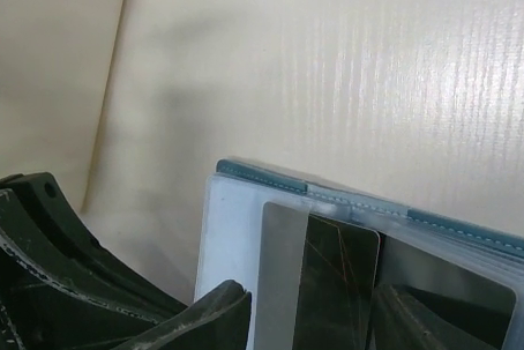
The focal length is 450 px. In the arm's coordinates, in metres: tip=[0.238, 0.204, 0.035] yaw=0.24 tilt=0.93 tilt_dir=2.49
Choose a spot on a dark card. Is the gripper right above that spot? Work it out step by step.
Dark card: at (341, 250)
Going straight down, the gripper lands at: (343, 279)
Gap right in the image ≈ -0.002 m
Gap up in the image ≈ 0.011 m
Image right, in the arm's axes = (cos(yaw), sin(yaw)) = (cos(0.24), sin(0.24)) = (0.971, 0.238)
Image up, in the arm's axes = (-sin(yaw), cos(yaw)) = (-0.238, 0.971)
Move = gap right · image right + gap up · image up = -0.002 · (0.971, 0.238) + 0.011 · (-0.238, 0.971) = (-0.005, 0.010) m
Target = tip + move = (0.238, 0.204) + (-0.005, 0.010) = (0.233, 0.214) m
Length of the move = √((-0.005)² + 0.010²) = 0.011 m
Lined up (within 0.02 m)? 0.011 < 0.02, so yes
